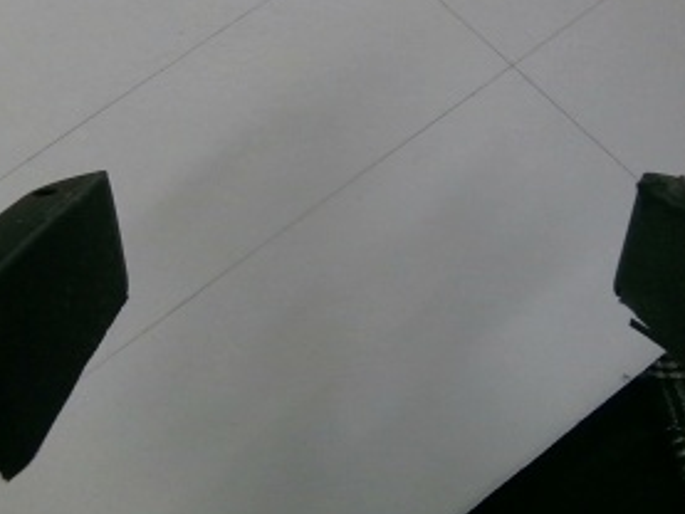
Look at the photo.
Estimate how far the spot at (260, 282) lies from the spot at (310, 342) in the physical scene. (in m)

Straight line: 0.028 m.

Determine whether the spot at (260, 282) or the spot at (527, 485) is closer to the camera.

The spot at (527, 485) is nearer.

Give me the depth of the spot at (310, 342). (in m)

Roughly 0.180 m.

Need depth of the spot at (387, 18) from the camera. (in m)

Its depth is about 0.217 m.

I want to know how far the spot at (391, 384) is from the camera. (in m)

About 0.173 m from the camera.

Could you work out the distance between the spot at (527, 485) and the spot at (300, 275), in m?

Approximately 0.097 m.

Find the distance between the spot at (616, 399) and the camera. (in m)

Estimated at 0.164 m.

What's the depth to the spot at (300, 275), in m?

It's 0.188 m away.

